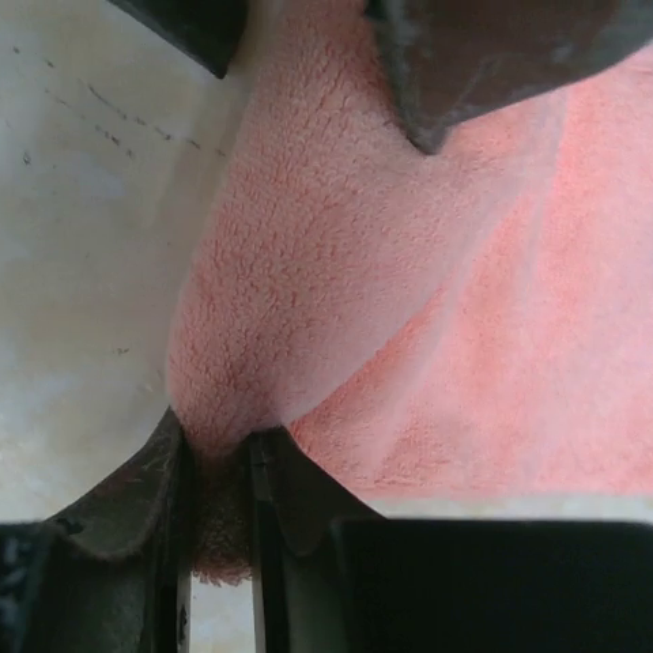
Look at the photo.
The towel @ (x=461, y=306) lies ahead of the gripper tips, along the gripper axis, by 2.3 cm.
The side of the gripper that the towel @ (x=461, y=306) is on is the right.
